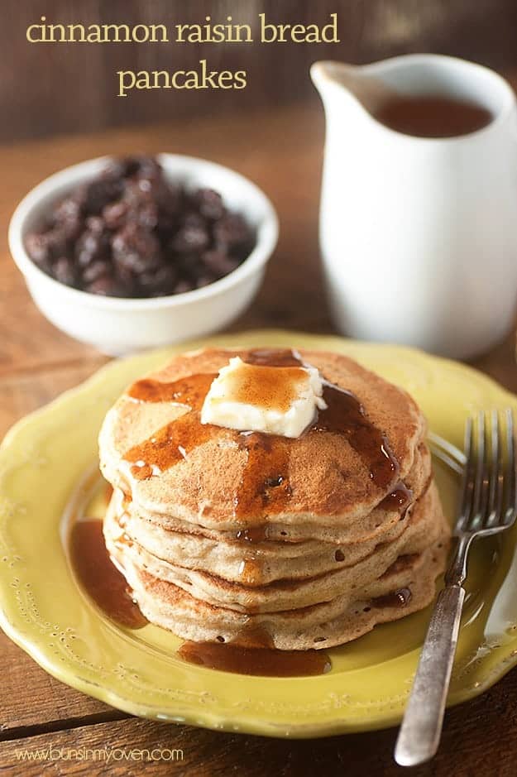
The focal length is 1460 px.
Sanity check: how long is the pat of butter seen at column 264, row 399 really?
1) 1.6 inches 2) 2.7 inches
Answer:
1)
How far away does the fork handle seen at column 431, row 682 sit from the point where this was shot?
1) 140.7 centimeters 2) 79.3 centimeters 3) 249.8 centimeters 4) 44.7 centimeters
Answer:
4)
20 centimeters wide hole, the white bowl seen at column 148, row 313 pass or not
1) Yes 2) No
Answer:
1)
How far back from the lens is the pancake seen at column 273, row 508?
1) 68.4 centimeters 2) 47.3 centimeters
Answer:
2)
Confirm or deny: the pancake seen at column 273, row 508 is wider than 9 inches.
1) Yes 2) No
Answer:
2)
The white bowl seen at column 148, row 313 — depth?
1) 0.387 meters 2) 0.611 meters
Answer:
2)
